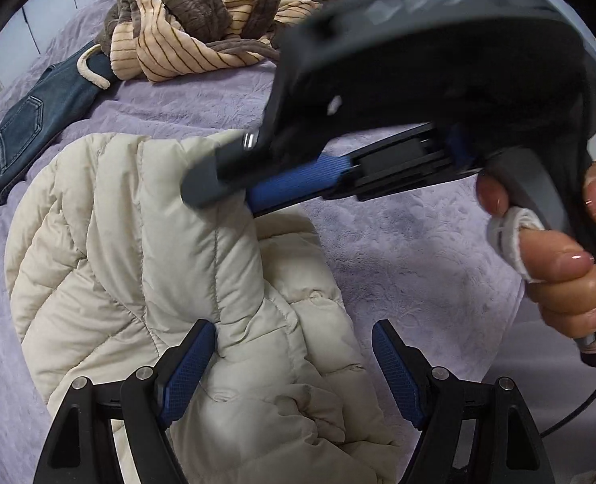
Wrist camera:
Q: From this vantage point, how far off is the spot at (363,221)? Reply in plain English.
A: It's 10.7 inches away.
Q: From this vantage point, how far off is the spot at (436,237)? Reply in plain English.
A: It's 11.0 inches away.
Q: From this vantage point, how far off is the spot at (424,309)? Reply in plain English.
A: It's 9.6 inches away.
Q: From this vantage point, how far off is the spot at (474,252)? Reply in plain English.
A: It's 11.2 inches away.
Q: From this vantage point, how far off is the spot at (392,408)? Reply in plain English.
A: It's 7.8 inches away.
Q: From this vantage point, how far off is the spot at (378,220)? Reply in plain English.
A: It's 10.9 inches away.
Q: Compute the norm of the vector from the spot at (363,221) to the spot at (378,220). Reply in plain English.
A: About 0.8 inches.
